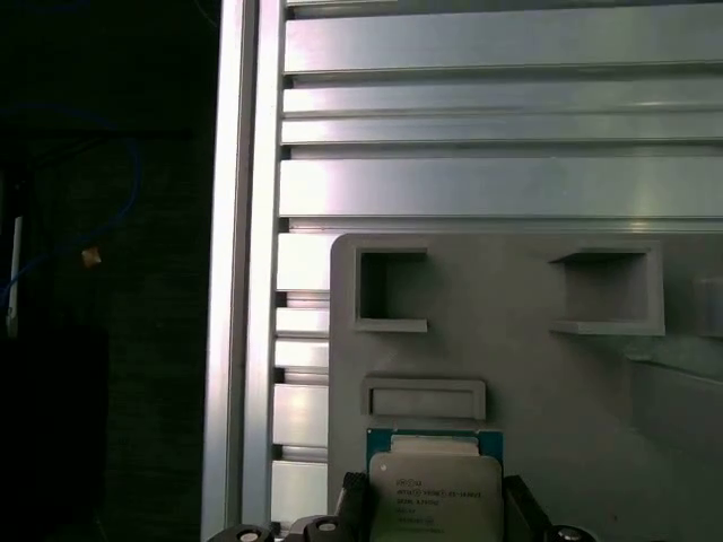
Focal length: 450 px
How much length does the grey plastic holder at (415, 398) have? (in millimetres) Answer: about 57 mm
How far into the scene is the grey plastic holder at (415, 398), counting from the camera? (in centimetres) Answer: about 20.9 cm
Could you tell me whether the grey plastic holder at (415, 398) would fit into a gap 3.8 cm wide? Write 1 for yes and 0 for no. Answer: 1
